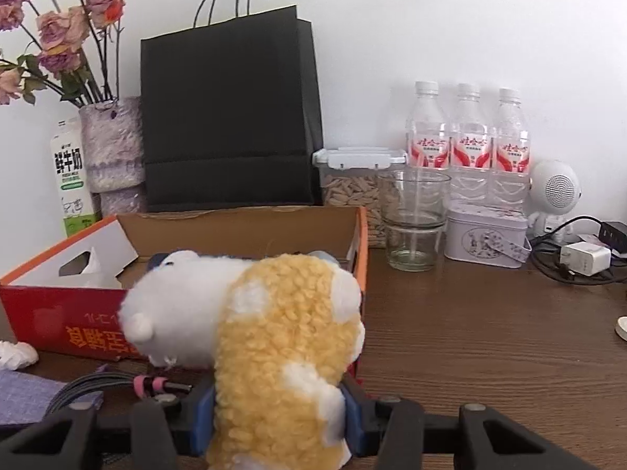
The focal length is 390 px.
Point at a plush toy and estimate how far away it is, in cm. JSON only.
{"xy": [290, 333], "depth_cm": 13.0}
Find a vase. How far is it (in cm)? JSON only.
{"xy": [112, 126], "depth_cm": 53.0}
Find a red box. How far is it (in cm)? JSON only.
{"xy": [56, 309], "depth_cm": 28.9}
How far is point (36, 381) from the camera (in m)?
0.273
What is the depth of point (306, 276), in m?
0.142
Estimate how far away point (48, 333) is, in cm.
30.7
